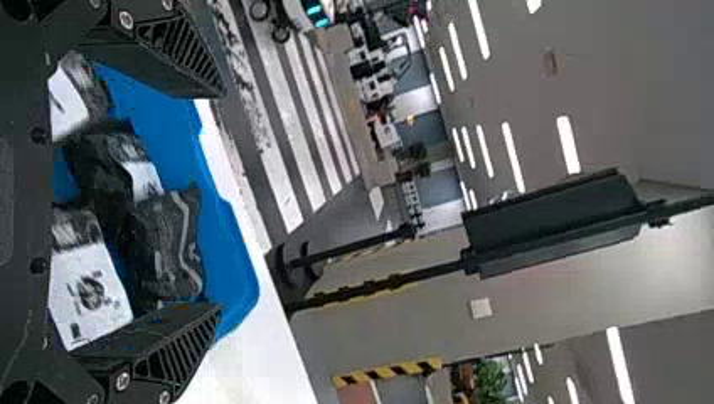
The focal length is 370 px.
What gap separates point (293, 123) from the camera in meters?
3.529

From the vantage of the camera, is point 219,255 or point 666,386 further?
point 666,386

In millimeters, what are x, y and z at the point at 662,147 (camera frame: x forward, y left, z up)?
(2626, -2221, 390)

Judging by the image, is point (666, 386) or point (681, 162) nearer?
point (681, 162)

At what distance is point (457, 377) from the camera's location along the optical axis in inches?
331.39

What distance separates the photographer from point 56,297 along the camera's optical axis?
0.765ft

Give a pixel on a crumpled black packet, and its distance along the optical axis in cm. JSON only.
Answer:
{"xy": [169, 244], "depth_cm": 31.9}

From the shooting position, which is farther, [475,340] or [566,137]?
[566,137]

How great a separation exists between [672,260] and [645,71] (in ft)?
4.477

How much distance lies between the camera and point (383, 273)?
2641 mm

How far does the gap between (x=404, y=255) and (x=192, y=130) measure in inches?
103.08

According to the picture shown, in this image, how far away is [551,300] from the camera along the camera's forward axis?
235.2 cm

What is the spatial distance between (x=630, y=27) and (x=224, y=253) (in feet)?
11.124

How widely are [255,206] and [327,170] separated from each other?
6.616 feet

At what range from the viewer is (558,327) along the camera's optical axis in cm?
235.1

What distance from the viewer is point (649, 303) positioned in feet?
7.411

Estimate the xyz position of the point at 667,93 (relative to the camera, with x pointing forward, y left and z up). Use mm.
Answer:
(2448, -2104, 730)

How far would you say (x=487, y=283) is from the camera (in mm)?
2398
